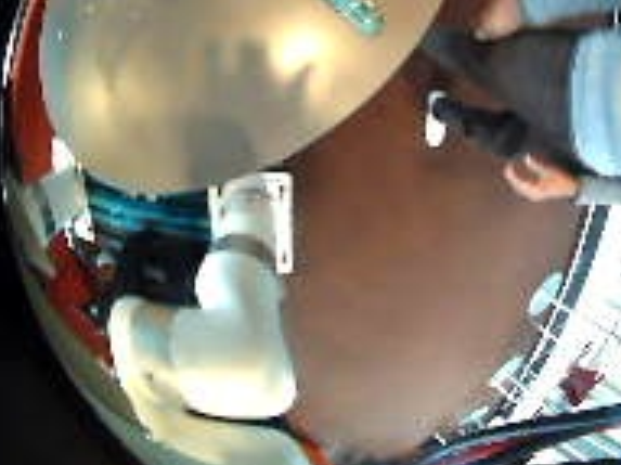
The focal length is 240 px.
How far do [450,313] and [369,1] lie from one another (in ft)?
6.687

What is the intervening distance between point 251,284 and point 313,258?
3.654 ft

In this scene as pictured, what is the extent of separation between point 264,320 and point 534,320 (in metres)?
3.256

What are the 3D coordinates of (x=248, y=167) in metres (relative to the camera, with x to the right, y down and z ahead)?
(-0.086, -0.080, 0.346)

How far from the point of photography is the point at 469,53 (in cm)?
38.7

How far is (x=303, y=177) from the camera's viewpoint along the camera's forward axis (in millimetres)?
1165

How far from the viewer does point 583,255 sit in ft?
5.178

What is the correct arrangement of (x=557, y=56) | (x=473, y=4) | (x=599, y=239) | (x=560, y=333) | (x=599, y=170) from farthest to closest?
1. (x=560, y=333)
2. (x=599, y=239)
3. (x=473, y=4)
4. (x=599, y=170)
5. (x=557, y=56)

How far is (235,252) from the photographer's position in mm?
309

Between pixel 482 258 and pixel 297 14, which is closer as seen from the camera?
pixel 297 14

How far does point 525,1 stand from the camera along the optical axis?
160 millimetres

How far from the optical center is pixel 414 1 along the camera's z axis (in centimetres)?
22.0

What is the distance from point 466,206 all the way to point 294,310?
1199 mm

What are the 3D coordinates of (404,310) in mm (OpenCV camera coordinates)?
(576, 556, 1651)

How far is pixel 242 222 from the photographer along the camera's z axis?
0.375 meters

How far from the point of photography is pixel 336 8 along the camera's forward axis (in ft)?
0.779

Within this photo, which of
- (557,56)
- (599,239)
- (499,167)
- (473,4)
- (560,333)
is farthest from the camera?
(560,333)

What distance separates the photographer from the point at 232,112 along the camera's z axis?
312 millimetres

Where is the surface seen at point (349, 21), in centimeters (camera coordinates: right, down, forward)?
(2.3, -26.7, 24.6)

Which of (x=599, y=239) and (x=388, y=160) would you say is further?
(x=599, y=239)

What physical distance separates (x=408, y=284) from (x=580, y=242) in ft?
6.624

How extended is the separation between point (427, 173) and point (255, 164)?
3.567 ft

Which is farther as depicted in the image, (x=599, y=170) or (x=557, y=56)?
(x=599, y=170)
